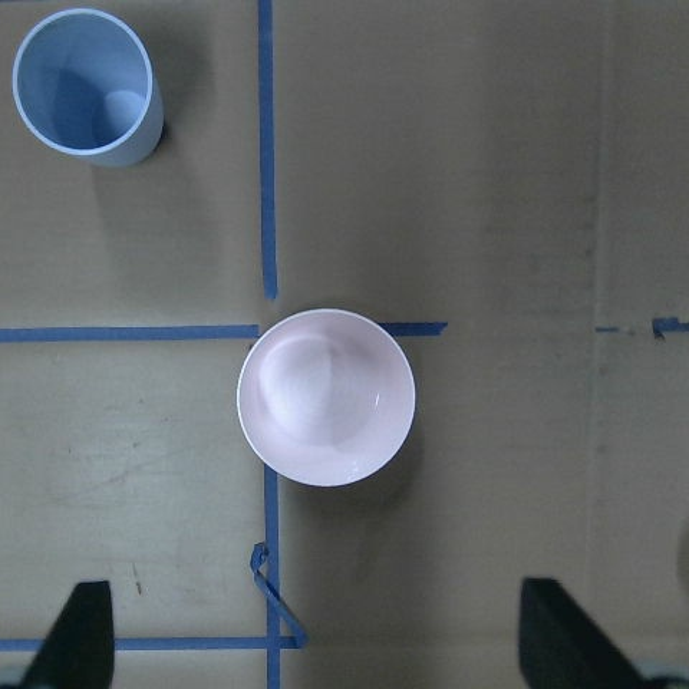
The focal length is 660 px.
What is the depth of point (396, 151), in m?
0.469
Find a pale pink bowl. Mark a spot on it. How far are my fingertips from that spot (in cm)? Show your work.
Where the fingertips would meet: pixel (319, 585), depth: about 16.0 cm
Pale pink bowl: pixel (325, 398), depth: about 48.4 cm
Ahead = object depth - fingertip depth = 48.4 - 16.0 = 32.4 cm
Right of the fingertips: about 2.8 cm
Down from the fingertips: about -1.9 cm
Total distance = sqrt(ahead^2 + right^2 + down^2) = sqrt(32.4^2 + 2.8^2 + (-1.9)^2) = 32.6 cm
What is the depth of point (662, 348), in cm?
48.1
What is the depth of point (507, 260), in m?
0.476
